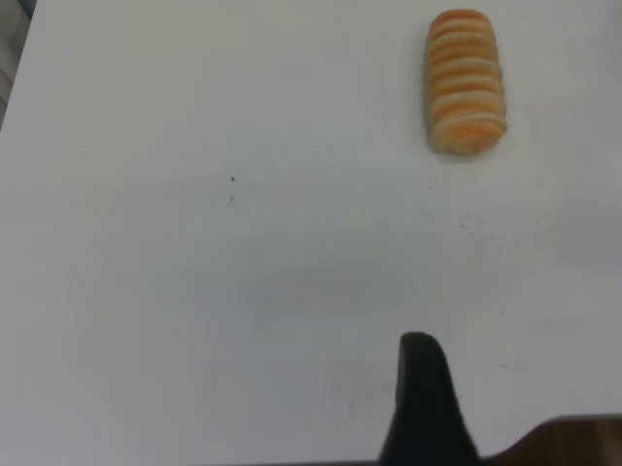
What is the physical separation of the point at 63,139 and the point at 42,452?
26.2cm

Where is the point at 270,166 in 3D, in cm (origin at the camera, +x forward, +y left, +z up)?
(50.5, 4.0, 6.3)

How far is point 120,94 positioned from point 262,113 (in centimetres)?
13.1

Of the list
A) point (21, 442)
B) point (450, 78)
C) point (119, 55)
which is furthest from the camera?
point (119, 55)

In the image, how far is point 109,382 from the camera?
426 millimetres

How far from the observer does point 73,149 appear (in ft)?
1.695

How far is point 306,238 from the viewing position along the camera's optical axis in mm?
473

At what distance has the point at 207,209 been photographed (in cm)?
48.7

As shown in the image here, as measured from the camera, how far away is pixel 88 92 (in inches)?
21.43

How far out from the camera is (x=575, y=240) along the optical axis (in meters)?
0.466

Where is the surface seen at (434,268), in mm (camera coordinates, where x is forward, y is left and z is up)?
(458, -90, -22)

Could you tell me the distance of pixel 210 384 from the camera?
423 mm

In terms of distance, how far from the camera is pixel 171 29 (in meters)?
0.577

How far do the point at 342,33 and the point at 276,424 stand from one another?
36.6cm

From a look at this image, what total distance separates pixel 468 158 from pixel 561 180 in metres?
0.075

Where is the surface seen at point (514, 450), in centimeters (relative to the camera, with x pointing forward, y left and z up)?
(39.9, -13.1, -14.0)

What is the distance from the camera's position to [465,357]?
42.6 centimetres

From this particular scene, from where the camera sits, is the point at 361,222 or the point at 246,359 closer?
the point at 246,359

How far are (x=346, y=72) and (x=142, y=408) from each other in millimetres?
337

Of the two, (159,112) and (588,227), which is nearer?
(588,227)

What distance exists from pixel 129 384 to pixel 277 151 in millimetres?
222

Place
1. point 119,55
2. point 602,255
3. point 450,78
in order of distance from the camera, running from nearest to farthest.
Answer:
1. point 602,255
2. point 450,78
3. point 119,55
